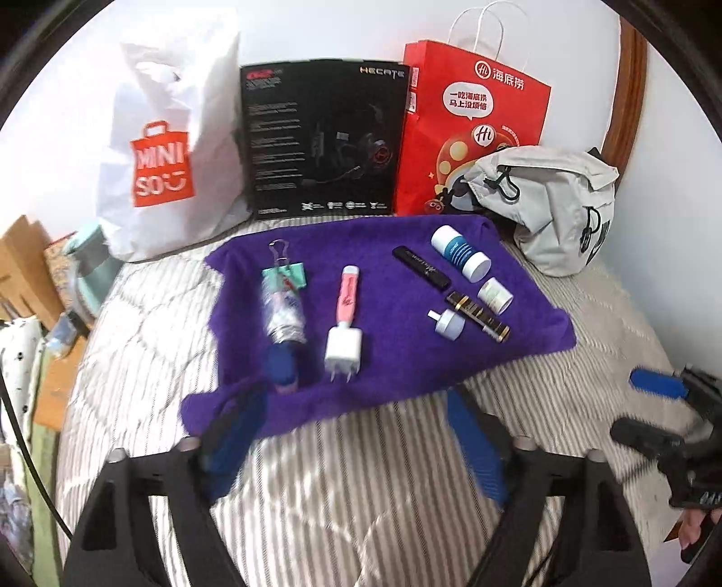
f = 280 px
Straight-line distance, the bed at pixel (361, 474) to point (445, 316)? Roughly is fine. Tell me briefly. Looks like 6 inches.
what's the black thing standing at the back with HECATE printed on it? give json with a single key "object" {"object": "headset box"}
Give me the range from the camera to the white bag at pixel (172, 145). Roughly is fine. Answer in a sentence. It's 8 inches away.
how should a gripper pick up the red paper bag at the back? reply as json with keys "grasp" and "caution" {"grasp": "close on the white handles at the top and lift straight up", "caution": "don't squeeze the sides, the paper could crumple or tear"}
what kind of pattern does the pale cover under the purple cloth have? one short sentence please it has thin stripes running along it.
